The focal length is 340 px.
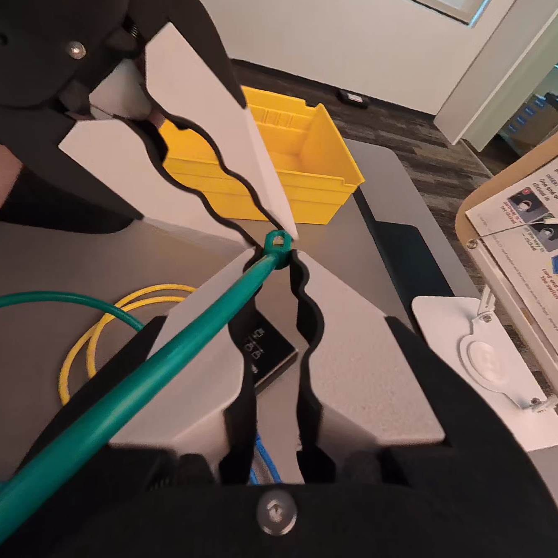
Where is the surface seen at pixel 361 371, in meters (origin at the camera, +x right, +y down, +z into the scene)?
(0.020, 0.022, 0.078)

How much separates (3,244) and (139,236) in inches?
5.36

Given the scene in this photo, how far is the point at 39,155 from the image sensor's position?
0.133m

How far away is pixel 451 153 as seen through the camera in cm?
296.8

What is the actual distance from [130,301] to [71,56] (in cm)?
28.2

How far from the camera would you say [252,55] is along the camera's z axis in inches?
102.17

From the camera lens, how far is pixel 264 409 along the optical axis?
343mm

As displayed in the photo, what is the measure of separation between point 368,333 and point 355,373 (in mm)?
15

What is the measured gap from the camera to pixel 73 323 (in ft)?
1.106

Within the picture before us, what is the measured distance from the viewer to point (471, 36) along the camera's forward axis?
9.075 feet

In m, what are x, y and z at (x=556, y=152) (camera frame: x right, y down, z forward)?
(0.309, -0.138, 0.368)

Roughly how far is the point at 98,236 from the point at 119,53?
0.319 meters

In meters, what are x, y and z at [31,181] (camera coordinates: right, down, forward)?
(-0.292, -0.113, 0.402)

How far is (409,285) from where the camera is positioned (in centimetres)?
53.1

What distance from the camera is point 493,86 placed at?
2742mm

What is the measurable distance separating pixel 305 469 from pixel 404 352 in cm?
28.7

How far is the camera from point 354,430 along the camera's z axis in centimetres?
6.6
